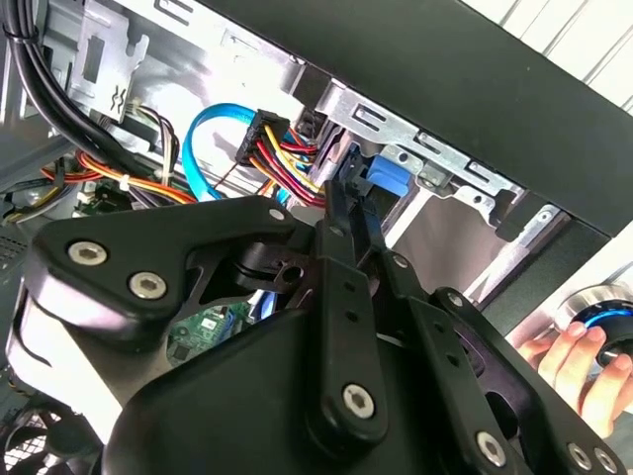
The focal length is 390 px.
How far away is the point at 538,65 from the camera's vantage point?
0.117 meters

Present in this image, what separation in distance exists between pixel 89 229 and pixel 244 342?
3.7 centimetres

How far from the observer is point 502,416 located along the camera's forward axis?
0.099 metres

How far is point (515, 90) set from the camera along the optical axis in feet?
0.396

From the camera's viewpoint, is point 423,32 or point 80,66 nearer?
point 423,32

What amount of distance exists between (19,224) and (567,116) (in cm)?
38.8

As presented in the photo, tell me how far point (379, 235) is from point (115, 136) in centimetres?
25.3

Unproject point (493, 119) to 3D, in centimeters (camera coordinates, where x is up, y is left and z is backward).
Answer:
(3.7, -5.7, -12.5)

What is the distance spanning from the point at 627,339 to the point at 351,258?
360 mm

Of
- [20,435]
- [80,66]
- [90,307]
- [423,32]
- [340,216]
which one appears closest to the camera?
[90,307]

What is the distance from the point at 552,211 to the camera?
0.147 meters

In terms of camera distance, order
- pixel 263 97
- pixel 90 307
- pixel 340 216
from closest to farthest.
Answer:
pixel 90 307, pixel 340 216, pixel 263 97

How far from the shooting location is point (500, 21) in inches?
10.48

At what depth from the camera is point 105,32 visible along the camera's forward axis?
220 millimetres

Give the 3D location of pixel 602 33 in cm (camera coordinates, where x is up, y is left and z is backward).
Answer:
(14.0, -19.9, -26.8)

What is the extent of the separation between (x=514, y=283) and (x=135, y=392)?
14.6 centimetres

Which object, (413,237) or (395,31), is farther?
(413,237)

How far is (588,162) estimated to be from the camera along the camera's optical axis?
131 millimetres

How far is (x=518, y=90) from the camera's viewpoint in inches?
4.75

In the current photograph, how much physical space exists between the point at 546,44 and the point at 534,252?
0.199m

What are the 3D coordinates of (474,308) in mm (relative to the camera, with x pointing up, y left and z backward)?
(-22, -48, -119)

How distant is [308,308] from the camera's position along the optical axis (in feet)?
0.300

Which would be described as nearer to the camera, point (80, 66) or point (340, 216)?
point (340, 216)
